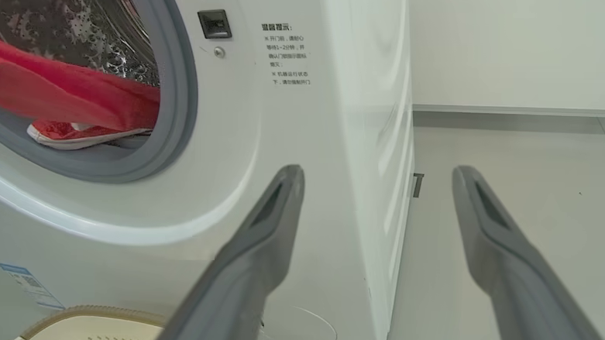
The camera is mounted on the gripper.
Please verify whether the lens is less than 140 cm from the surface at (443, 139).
Yes.
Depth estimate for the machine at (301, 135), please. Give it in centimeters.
29.9 cm or so.
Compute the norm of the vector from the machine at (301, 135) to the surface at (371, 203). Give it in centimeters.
About 12.2 cm apart.
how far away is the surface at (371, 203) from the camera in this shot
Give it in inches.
Roughly 14.9 in from the viewpoint.
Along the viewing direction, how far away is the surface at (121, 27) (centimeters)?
Roughly 57.2 cm.
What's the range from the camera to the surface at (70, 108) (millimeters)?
It's 338 mm away.
